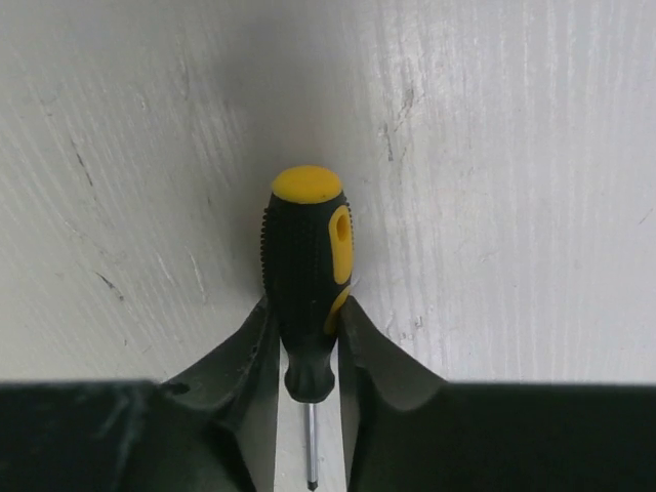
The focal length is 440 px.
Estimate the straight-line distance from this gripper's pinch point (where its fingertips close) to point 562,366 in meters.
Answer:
0.103

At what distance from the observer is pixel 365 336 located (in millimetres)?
103

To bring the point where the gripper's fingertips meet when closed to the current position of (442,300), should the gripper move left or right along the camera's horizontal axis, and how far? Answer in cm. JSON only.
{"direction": "right", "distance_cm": 4.5}

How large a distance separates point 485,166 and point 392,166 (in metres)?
0.027

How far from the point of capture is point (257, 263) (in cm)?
14.3

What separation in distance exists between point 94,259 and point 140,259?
0.015m

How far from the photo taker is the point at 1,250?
13.6cm

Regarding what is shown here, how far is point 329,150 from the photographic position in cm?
12.6

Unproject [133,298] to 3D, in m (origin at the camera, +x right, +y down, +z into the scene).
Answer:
(-0.066, 0.018, 0.147)

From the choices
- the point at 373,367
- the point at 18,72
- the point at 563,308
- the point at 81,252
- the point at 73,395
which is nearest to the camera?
the point at 73,395

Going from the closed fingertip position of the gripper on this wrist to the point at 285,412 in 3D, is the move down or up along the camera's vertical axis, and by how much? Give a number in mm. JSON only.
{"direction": "down", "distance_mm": 47}

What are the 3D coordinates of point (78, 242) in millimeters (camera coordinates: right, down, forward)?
(-78, -1, 136)

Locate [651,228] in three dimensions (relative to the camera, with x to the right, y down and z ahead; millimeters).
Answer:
(103, -6, 143)

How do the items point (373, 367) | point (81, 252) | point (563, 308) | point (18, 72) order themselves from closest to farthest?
point (373, 367) → point (18, 72) → point (81, 252) → point (563, 308)

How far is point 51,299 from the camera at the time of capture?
0.479 feet

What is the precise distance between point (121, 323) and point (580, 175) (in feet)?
0.513

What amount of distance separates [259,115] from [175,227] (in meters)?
0.044

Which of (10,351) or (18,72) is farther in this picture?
(10,351)

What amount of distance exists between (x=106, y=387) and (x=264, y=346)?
6.7 cm

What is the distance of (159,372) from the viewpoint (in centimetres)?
16.4

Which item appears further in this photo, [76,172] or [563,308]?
[563,308]

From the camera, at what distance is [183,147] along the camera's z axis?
12.3 centimetres

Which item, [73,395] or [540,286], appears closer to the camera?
[73,395]

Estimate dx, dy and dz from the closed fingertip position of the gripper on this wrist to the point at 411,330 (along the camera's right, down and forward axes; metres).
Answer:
(0.036, 0.011, 0.011)

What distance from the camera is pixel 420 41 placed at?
0.370ft

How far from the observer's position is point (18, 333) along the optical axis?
152mm

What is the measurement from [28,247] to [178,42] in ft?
0.266
